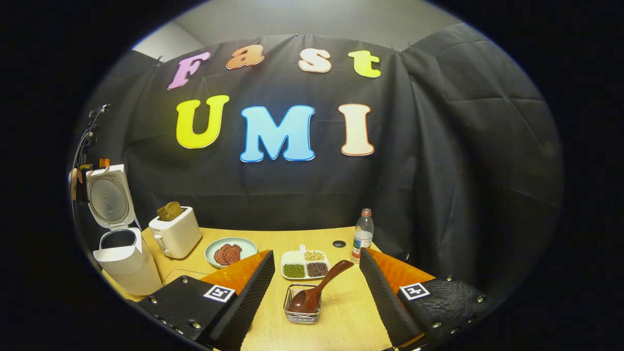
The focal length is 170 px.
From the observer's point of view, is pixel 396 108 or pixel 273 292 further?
pixel 396 108

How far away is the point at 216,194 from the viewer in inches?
28.45

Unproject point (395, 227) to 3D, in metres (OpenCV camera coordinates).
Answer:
(0.423, 0.296, 0.727)

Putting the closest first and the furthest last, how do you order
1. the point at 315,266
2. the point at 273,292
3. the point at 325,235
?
the point at 273,292 → the point at 315,266 → the point at 325,235

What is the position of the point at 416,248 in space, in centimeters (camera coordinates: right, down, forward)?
(52.3, 41.4, 64.0)

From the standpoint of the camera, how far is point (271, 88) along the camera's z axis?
2.368 feet

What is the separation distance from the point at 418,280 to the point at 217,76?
1.089 meters

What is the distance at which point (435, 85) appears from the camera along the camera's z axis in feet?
1.907

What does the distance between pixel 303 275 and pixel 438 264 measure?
0.603 metres

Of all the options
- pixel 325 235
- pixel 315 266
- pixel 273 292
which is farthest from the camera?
pixel 325 235

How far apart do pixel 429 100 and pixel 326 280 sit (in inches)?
39.79

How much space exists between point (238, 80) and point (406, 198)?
1.102m

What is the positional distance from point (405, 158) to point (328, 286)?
0.720m

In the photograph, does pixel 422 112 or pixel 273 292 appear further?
pixel 422 112

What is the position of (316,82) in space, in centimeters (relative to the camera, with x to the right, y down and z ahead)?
(2.3, -55.7, 75.1)

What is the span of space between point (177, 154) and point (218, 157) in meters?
0.262

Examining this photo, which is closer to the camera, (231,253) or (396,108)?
(231,253)

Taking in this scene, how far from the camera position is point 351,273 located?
0.410 m

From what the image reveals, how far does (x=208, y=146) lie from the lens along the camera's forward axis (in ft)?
2.279

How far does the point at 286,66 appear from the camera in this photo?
722 millimetres

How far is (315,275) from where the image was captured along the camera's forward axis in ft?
1.331

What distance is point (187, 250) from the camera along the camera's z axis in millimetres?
437

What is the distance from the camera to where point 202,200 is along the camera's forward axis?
27.88 inches
